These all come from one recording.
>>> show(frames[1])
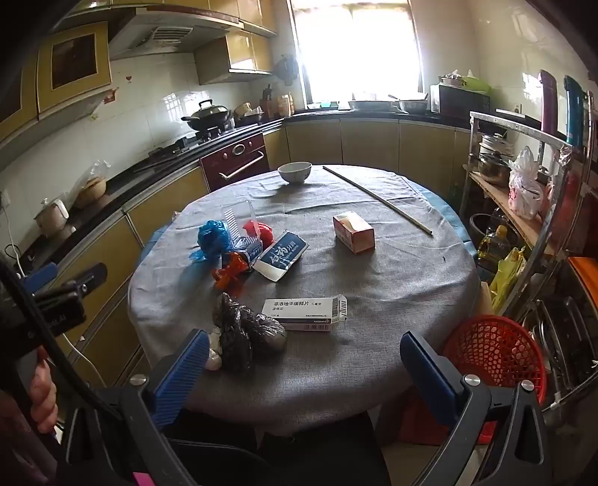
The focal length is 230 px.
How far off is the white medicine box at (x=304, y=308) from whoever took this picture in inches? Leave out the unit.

12.6

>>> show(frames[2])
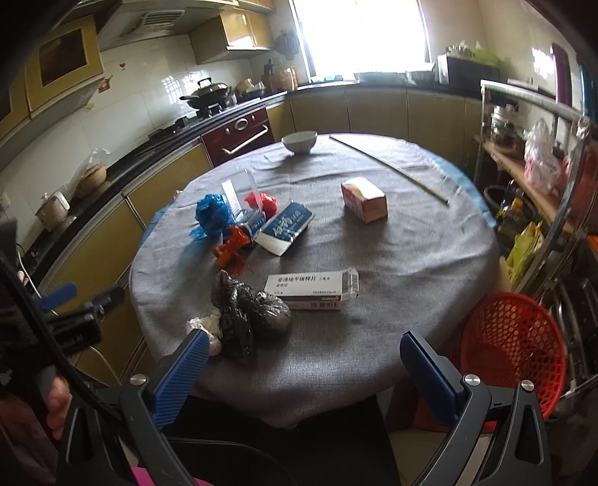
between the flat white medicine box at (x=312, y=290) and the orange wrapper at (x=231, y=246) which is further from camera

orange wrapper

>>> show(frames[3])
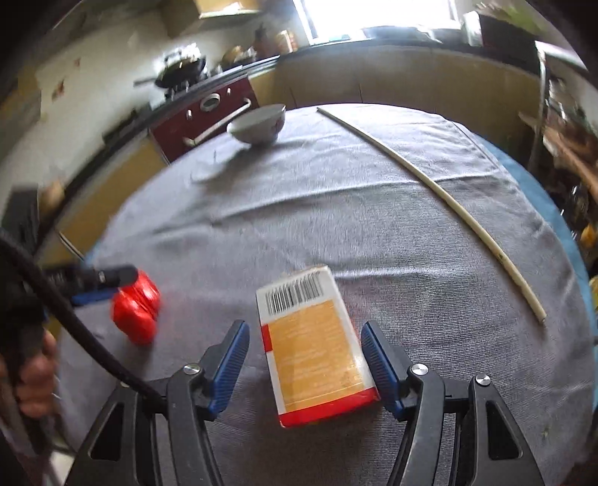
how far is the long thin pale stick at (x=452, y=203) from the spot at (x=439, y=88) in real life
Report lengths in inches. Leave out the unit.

46.0

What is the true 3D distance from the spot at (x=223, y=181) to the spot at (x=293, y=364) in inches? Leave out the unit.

12.6

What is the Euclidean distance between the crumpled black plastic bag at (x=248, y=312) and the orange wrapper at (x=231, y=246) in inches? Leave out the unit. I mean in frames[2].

5.7

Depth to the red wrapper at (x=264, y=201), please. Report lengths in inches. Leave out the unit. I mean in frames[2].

16.2

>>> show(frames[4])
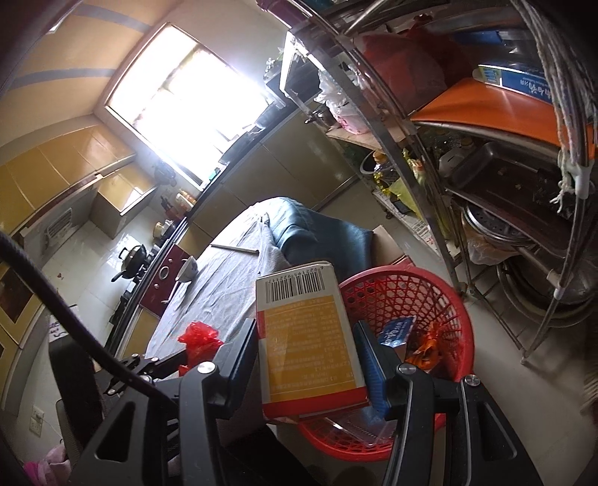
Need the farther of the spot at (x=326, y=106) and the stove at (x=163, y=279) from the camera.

stove at (x=163, y=279)

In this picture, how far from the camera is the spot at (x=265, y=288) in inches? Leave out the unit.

5.0

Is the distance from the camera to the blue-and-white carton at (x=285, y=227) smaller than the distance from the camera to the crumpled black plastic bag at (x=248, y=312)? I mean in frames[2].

No.

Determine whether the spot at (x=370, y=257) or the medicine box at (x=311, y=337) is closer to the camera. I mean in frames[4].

medicine box at (x=311, y=337)

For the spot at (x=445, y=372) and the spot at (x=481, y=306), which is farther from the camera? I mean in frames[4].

spot at (x=481, y=306)

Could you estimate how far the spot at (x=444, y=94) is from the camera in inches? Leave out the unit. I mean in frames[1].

43.2

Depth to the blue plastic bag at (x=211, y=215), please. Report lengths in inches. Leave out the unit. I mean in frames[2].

14.4

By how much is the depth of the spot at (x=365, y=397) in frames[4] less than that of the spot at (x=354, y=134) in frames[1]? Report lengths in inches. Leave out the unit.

53.7

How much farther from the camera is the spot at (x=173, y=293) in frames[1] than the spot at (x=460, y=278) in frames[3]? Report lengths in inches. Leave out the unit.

10.2

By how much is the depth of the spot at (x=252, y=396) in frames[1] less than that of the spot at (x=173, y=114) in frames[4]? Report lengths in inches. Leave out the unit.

57.1

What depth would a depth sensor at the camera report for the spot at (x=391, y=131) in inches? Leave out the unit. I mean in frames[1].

52.8

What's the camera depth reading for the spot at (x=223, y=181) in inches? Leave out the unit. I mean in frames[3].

13.3

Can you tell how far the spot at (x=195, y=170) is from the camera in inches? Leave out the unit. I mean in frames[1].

33.7

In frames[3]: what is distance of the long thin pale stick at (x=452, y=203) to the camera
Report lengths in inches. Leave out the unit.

7.4

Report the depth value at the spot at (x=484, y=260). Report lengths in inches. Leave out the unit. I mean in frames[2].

10.3

